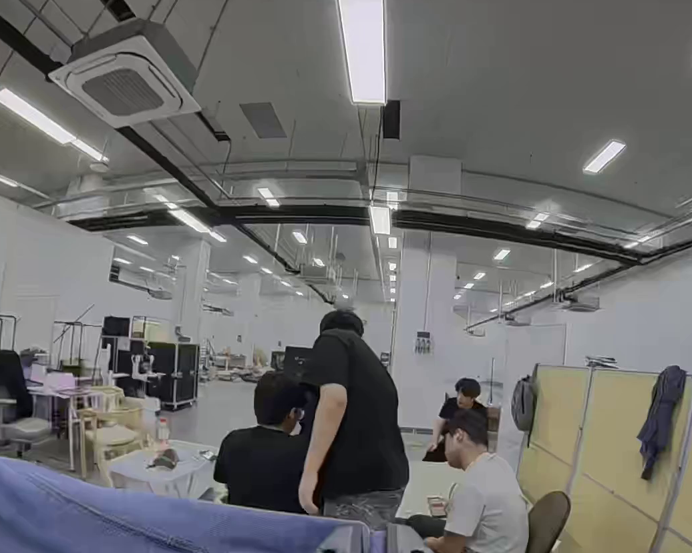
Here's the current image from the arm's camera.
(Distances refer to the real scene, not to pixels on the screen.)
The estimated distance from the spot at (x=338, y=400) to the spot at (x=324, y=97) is 18 feet.
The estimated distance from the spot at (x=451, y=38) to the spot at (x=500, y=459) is 16 feet.
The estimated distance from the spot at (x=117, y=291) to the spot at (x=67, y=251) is 5 feet.
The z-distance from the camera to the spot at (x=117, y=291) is 21 feet.
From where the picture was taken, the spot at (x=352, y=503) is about 3 feet away.
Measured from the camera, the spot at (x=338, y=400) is 4 feet away.
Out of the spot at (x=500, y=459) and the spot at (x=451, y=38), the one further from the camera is the spot at (x=451, y=38).
